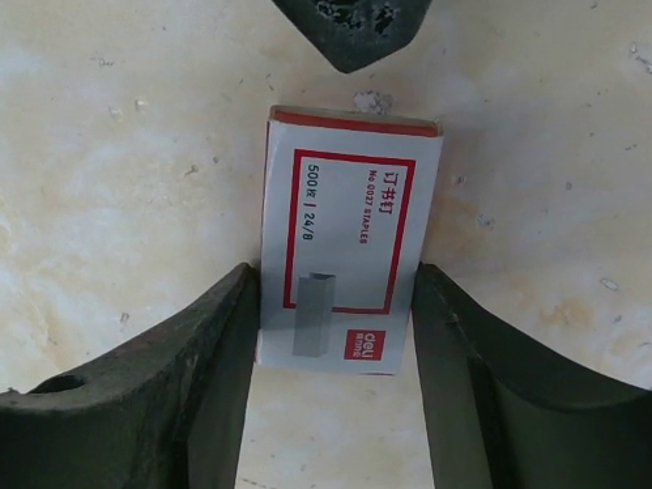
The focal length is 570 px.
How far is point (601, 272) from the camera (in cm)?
15.6
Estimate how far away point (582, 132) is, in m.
0.138
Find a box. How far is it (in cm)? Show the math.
Position in the image: (350, 169)
Endpoints: (262, 234), (421, 248)
Size in pixels = √((421 − 262)² + (248 − 234)²) = 160 px
Physical size ≈ 3.8 cm
Depth = focal length × physical size ÷ size in pixels = 570 × 3.8 ÷ 160 = 13.5 cm
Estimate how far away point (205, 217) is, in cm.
14.3
